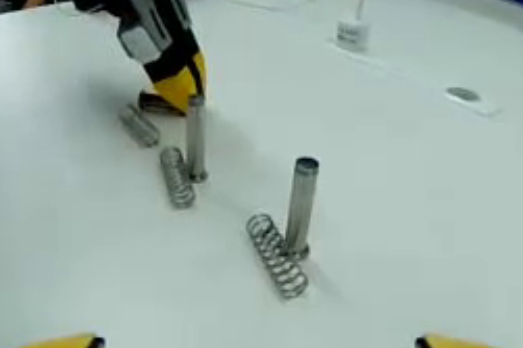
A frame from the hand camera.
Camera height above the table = 166 mm
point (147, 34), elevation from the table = 79 mm
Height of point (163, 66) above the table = 52 mm
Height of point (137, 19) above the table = 90 mm
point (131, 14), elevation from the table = 94 mm
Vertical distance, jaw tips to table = 52 mm
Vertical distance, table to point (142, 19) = 90 mm
